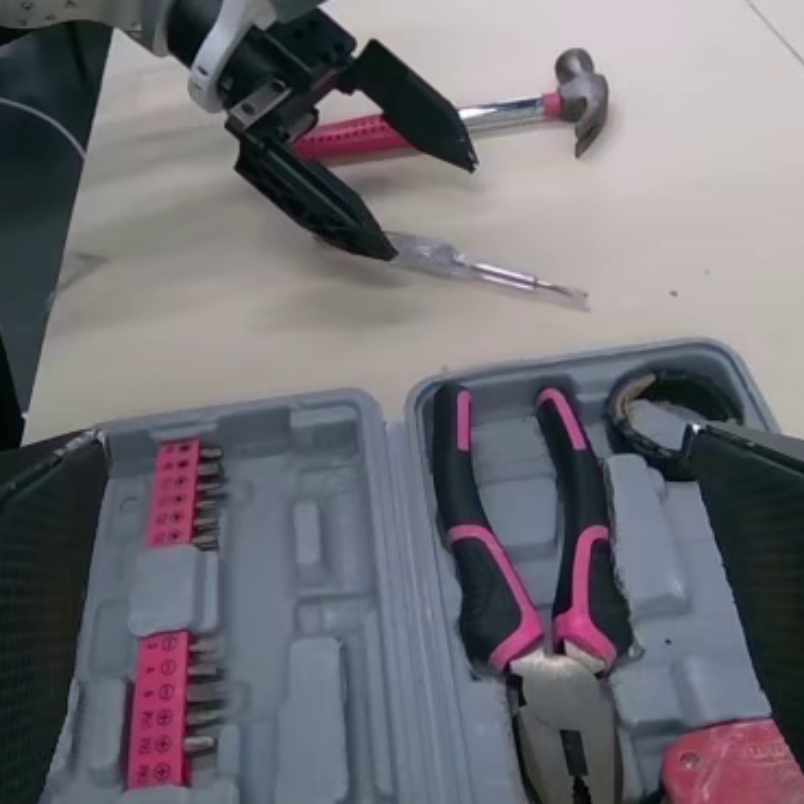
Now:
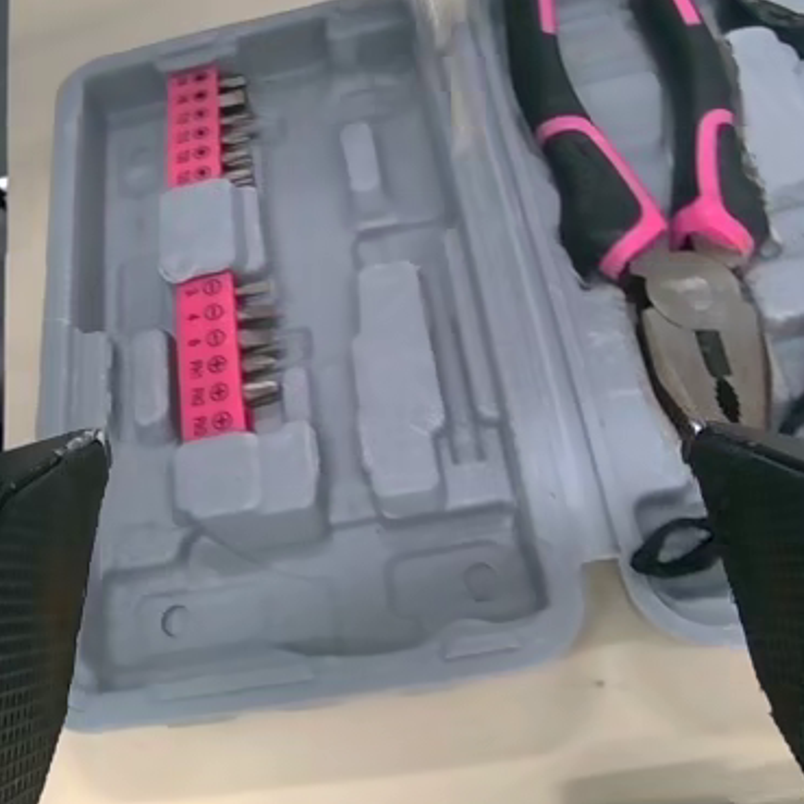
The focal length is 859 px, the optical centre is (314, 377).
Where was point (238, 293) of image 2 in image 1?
[191, 649]
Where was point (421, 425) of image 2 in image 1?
[327, 795]
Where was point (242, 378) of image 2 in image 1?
[185, 731]
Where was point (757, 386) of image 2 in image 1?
[608, 788]
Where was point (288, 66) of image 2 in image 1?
[259, 441]
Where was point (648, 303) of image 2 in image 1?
[523, 701]
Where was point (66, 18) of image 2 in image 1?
[87, 369]
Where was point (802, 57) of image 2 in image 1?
[669, 479]
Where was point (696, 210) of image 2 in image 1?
[568, 618]
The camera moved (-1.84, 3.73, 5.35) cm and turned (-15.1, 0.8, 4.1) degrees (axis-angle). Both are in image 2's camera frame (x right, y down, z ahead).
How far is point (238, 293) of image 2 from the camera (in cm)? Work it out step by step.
Match in image 1: (191, 649)
Lens distortion: small
Without the rotation = (191, 649) rotated by (15.1, -0.8, -4.1) degrees = (196, 423)
Disparity in y = 423 - 293 = 130 px
Pixels from centre = 423 - 377 = 46 px
Depth = (focal length × move down - pixels from centre × move ahead) / disparity = (859 × 3.73 - 46 × 5.35) / 130 = (3204.07 - 246.1) / 130 = 2957.97 / 130 = 22.8 cm
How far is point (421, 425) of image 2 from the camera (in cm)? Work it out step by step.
Match in image 1: (327, 795)
Lens distortion: small
Without the rotation = (327, 795) rotated by (15.1, -0.8, -4.1) degrees = (334, 540)
Disparity in y = 540 - 425 = 115 px
Pixels from centre = 540 - 377 = 163 px
Depth = (focal length × move down - pixels from centre × move ahead) / disparity = (859 × 3.73 - 163 × 5.35) / 115 = (3204.07 - 872.05) / 115 = 2332.02 / 115 = 20.3 cm
